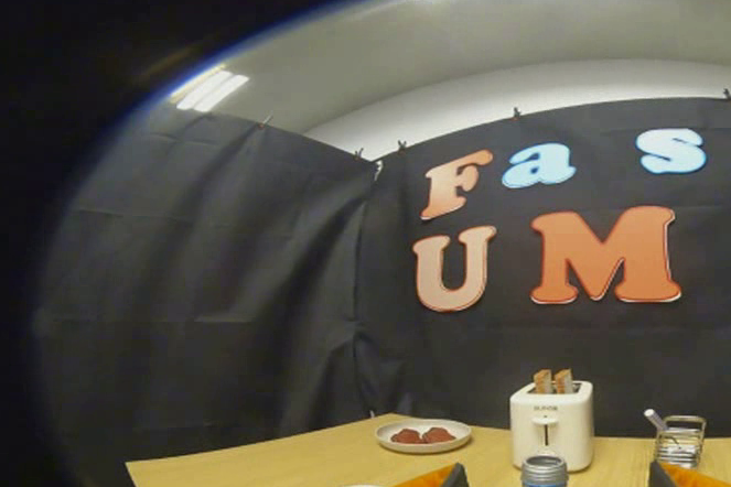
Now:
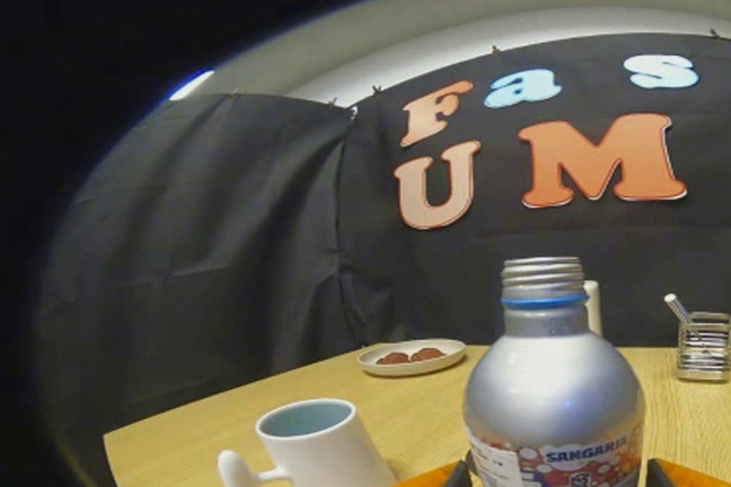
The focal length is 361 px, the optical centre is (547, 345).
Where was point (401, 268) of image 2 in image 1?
[414, 343]
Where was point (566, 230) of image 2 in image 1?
[568, 328]
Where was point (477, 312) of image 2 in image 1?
[483, 399]
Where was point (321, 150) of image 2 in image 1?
[345, 209]
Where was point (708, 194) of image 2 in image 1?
[700, 295]
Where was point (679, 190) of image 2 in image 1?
[674, 292]
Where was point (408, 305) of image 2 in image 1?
[417, 380]
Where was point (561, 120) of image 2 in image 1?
[573, 210]
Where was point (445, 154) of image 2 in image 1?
[463, 236]
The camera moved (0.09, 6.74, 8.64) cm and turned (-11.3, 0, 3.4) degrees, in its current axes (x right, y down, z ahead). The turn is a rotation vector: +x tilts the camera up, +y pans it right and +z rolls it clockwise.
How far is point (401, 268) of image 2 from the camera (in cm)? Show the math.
Same point in image 1: (414, 343)
Lens distortion: too large to triangulate
Estimated depth ~ 101.6 cm
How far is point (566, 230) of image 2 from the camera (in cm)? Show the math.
Same point in image 1: (568, 328)
Lens distortion: too large to triangulate
Estimated depth ~ 82.1 cm
